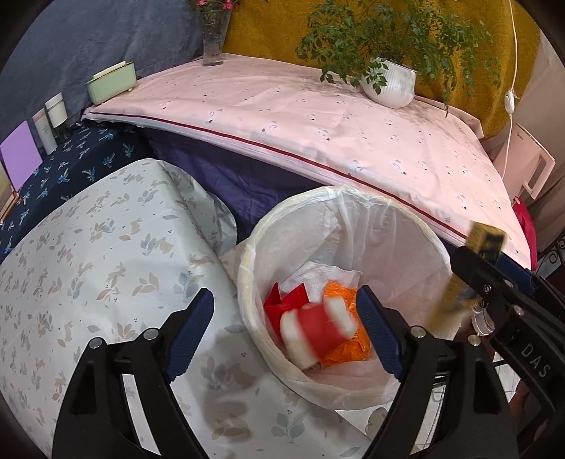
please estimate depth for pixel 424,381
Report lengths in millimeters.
Around 45 mm.

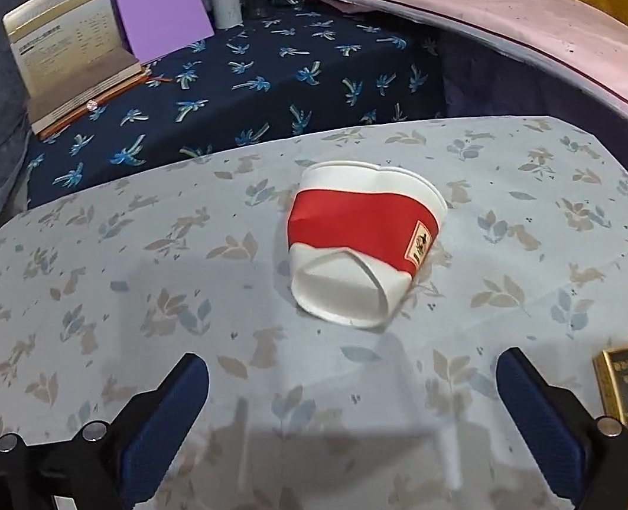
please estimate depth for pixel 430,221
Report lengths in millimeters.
Around 188 mm.

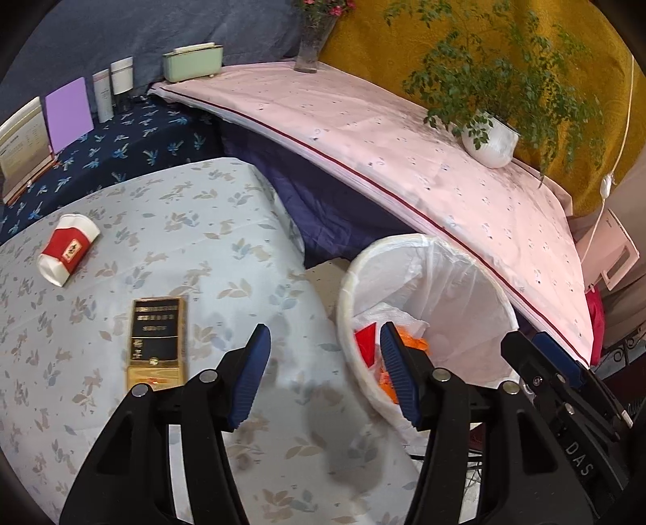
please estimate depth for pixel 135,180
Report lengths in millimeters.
Around 292 mm.

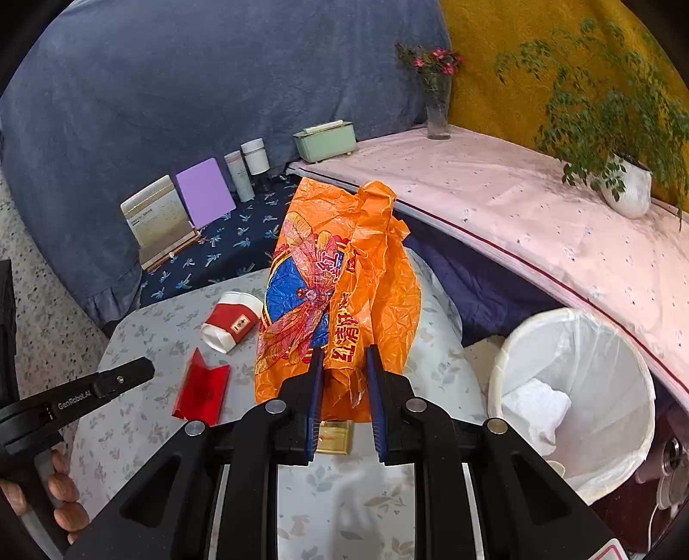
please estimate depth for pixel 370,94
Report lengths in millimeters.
Around 869 mm.

